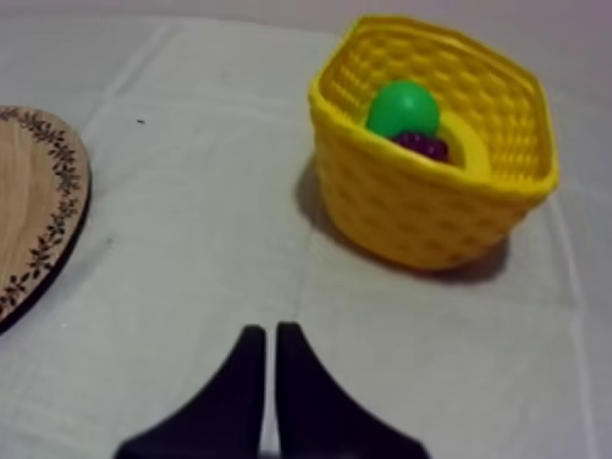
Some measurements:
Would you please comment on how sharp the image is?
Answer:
The image is rather soft and slightly blurry, with little fine detail.
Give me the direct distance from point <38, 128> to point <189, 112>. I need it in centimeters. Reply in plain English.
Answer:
About 14.9 cm, straight-line.
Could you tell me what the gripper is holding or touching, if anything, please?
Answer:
Nothing that can be seen
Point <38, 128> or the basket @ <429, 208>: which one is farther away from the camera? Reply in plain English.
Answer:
I'd go with point <38, 128>.
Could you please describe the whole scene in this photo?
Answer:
A yellow basket with a woven texture sits on a pale cloth-like surface, holding a rounded green item, a dark purple bumpy item and a curved yellow item. At the left edge is part of a round wooden board with a dark leafy pattern around its rim. Two dark gripper fingers reach in from the bottom of the view.
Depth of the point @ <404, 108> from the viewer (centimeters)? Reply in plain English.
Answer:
That's 38.6 cm.
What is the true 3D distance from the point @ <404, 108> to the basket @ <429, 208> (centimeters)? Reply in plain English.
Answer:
~13.7 cm
